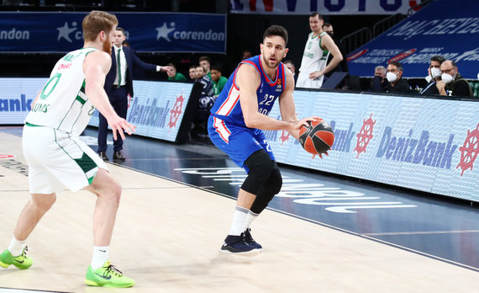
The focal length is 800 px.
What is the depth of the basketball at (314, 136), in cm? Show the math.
Edge pixels: (298, 137), (334, 137)
True size ≈ 27.8 cm
Size in pixels = 334 − 298 = 36 px
Depth = focal length × true size / size in pixels = 800 × 27.8 / 36 = 617.8 cm
